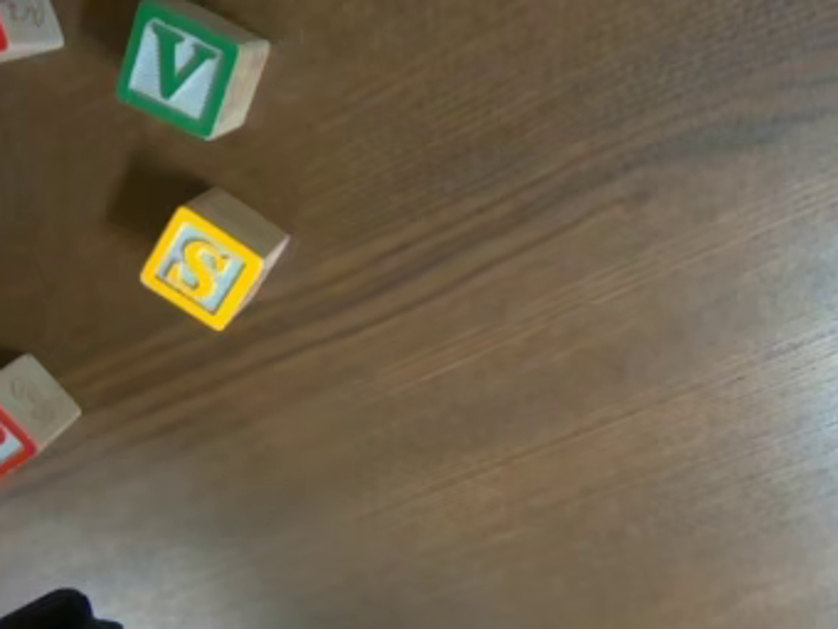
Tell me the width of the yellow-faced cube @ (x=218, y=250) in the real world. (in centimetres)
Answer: around 3.2 centimeters
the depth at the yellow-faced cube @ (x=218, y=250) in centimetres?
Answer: around 24.9 centimeters
